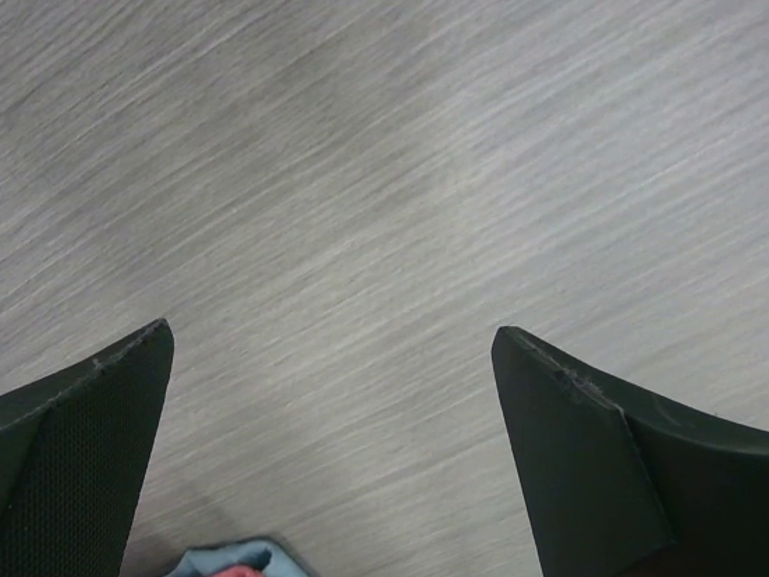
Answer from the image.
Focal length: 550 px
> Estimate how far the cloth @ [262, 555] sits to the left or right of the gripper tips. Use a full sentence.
For the fingers to line up with the cloth @ [262, 555], the hand should shift 54 mm left.
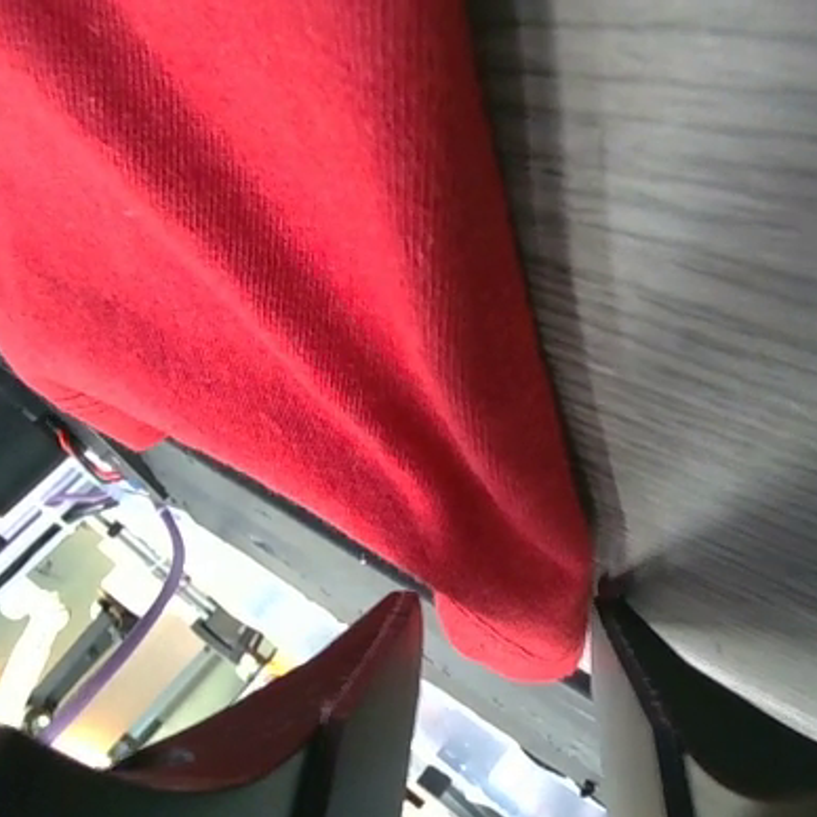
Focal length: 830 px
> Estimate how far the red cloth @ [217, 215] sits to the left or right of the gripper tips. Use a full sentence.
For the fingers to line up with the red cloth @ [217, 215], the hand should shift 34 mm left.
